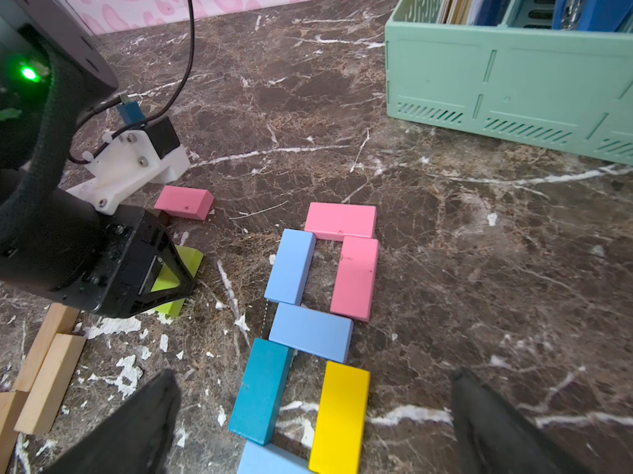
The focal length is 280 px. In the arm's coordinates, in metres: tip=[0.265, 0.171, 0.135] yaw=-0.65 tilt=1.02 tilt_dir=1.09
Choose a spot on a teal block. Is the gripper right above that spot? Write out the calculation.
Teal block: pixel (261, 390)
Spot straight below the gripper: (356, 394)
Error right in the picture ~ -0.069 m
Error up in the picture ~ 0.002 m
Picture right, in the arm's axes = (cos(yaw), sin(yaw)) = (cos(-0.65), sin(-0.65)) = (0.796, -0.605)
Picture up, in the arm's axes = (-sin(yaw), cos(yaw)) = (0.605, 0.796)
Move = error right * picture right + error up * picture up = -0.069 * (0.796, -0.605) + 0.002 * (0.605, 0.796) = (-0.054, 0.043) m
Goal = tip + move = (0.265, 0.171) + (-0.054, 0.043) = (0.211, 0.214) m
Length of the move = sqrt((-0.054)**2 + 0.043**2) = 0.069 m
Lined up (within 0.02 m)? 0.069 >= 0.02, so no
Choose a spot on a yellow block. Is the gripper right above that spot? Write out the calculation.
Yellow block: pixel (339, 417)
Spot straight below the gripper: (356, 394)
Error right in the picture ~ -0.012 m
Error up in the picture ~ -0.013 m
Picture right, in the arm's axes = (cos(yaw), sin(yaw)) = (cos(-0.65), sin(-0.65)) = (0.796, -0.605)
Picture up, in the arm's axes = (-sin(yaw), cos(yaw)) = (0.605, 0.796)
Move = error right * picture right + error up * picture up = -0.012 * (0.796, -0.605) + (-0.013) * (0.605, 0.796) = (-0.017, -0.003) m
Goal = tip + move = (0.265, 0.171) + (-0.017, -0.003) = (0.248, 0.168) m
Length of the move = sqrt((-0.017)**2 + (-0.003)**2) = 0.017 m
Lined up (within 0.02 m)? 0.017 < 0.02, so yes
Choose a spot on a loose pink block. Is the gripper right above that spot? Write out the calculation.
Loose pink block: pixel (184, 201)
Spot straight below the gripper: (356, 394)
Error right in the picture ~ -0.173 m
Error up in the picture ~ 0.170 m
Picture right, in the arm's axes = (cos(yaw), sin(yaw)) = (cos(-0.65), sin(-0.65)) = (0.796, -0.605)
Picture up, in the arm's axes = (-sin(yaw), cos(yaw)) = (0.605, 0.796)
Move = error right * picture right + error up * picture up = -0.173 * (0.796, -0.605) + 0.170 * (0.605, 0.796) = (-0.035, 0.240) m
Goal = tip + move = (0.265, 0.171) + (-0.035, 0.240) = (0.230, 0.411) m
Length of the move = sqrt((-0.035)**2 + 0.240**2) = 0.243 m
Lined up (within 0.02 m)? 0.243 >= 0.02, so no
